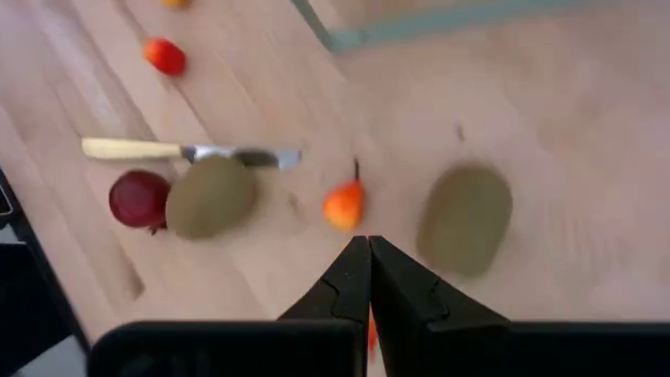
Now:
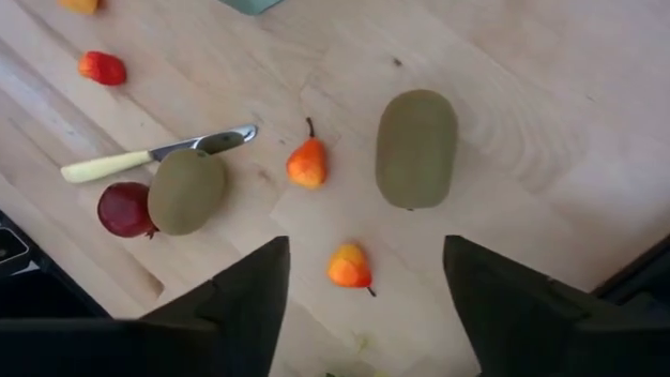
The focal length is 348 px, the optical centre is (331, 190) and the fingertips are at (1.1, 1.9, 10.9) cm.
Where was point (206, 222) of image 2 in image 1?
[218, 233]
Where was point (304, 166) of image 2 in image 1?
[342, 206]
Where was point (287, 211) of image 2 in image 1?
[307, 245]
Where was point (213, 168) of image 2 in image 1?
[245, 183]
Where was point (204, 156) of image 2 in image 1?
[239, 168]
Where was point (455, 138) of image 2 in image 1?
[508, 219]
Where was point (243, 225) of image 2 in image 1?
[256, 247]
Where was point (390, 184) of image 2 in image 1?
[434, 246]
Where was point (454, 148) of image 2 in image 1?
[505, 228]
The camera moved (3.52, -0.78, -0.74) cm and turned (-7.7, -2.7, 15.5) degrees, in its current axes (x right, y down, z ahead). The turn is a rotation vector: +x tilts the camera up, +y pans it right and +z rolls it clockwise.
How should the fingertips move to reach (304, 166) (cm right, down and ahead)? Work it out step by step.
Same point in image 1: (342, 206)
Lens distortion: small
Corrected for the turn = (342, 206) rotated by (7.7, 2.7, -15.5) degrees = (356, 154)
Disparity in x = 356 - 304 = 52 px
Pixels from centre = 356 - 331 = 25 px
Depth = (focal length * move right - pixels from centre * move ahead) / disparity = (348 * 3.52 - 25 * (-0.74)) / 52 = (1224.96 - (-18.5)) / 52 = 1243.46 / 52 = 23.9 cm
Right of the camera = (x - centre x) * depth / focal length = (304 - 331) * 23.9 / 348 = -1.9 cm
Down from the camera = (y - centre y) * depth / focal length = (166 - 190) * 23.9 / 348 = -1.6 cm
Offset = (right, down, depth) - fingertips = (-1.9, -1.6, 23.9) - (1.1, 1.9, 10.9) = (-3.0, -3.5, 13.0) cm
Between the fingers? no
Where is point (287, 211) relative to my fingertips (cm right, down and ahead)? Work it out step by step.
Same point in image 1: (307, 245)
Lens distortion: small
Corrected for the turn = (307, 245) rotated by (7.7, 2.7, -15.5) degrees = (333, 200)
Disparity in x = 333 - 287 = 46 px
Pixels from centre = 333 - 331 = 2 px
Depth = (focal length * move right - pixels from centre * move ahead) / disparity = (348 * 3.52 - 2 * (-0.74)) / 46 = (1224.96 - (-1.48)) / 46 = 1226.44 / 46 = 26.7 cm
Right of the camera = (x - centre x) * depth / focal length = (287 - 331) * 26.7 / 348 = -3.4 cm
Down from the camera = (y - centre y) * depth / focal length = (211 - 190) * 26.7 / 348 = 1.6 cm
Offset = (right, down, depth) - fingertips = (-3.4, 1.6, 26.7) - (1.1, 1.9, 10.9) = (-4.5, -0.3, 15.8) cm
Between the fingers? no
